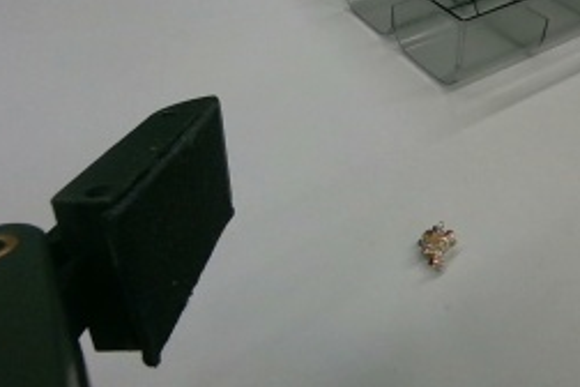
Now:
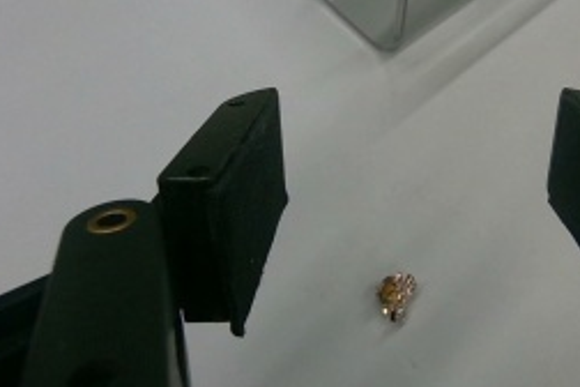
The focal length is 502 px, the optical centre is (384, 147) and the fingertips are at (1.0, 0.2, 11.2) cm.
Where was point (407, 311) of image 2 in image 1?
[445, 263]
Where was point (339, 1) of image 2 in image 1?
[415, 51]
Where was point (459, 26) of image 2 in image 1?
[512, 76]
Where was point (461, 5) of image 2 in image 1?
[514, 63]
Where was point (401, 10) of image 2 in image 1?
[461, 37]
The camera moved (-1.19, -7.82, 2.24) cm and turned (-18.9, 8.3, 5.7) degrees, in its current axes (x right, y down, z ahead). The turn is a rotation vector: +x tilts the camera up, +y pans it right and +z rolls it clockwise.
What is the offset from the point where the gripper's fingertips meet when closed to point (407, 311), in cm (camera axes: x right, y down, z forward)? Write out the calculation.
In image 1: (445, 263)
Lens distortion: small
Without the rotation = (445, 263) rotated by (18.9, -8.3, -5.7) degrees = (374, 92)
Shift in y = 92 − 311 = -219 px
Pixels from centre = 92 − 147 = -55 px
Depth = (focal length × move down − pixels from centre × move ahead) / shift = (502 × (-7.82) − (-55) × 2.24) / (-219) = (-3925.64 − (-123.2)) / (-219) = -3802.44 / (-219) = 17.4 cm
Right of the camera = (x − centre x) × depth / focal length = (407 − 384) × 17.4 / 502 = 0.8 cm
Down from the camera = (y − centre y) × depth / focal length = (311 − 147) × 17.4 / 502 = 5.7 cm
From the fingertips = (right, down, depth) − fingertips = (0.8, 5.7, 17.4) − (1.0, 0.2, 11.2) = (-0.2, 5.5, 6.2) cm
Between the fingers? no
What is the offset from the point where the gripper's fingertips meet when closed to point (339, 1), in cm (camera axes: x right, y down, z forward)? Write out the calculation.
In image 1: (415, 51)
Lens distortion: small
Without the rotation = (415, 51) rotated by (18.9, -8.3, -5.7) degrees = (321, -140)
Shift in y = -140 − 1 = -141 px
Pixels from centre = -140 − 147 = -287 px
Depth = (focal length × move down − pixels from centre × move ahead) / shift = (502 × (-7.82) − (-287) × 2.24) / (-141) = (-3925.64 − (-642.88)) / (-141) = -3282.76 / (-141) = 23.3 cm
Right of the camera = (x − centre x) × depth / focal length = (339 − 384) × 23.3 / 502 = -2.1 cm
Down from the camera = (y − centre y) × depth / focal length = (1 − 147) × 23.3 / 502 = -6.8 cm
From the fingertips = (right, down, depth) − fingertips = (-2.1, -6.8, 23.3) − (1.0, 0.2, 11.2) = (-3.1, -7.0, 12.1) cm
Between the fingers? no
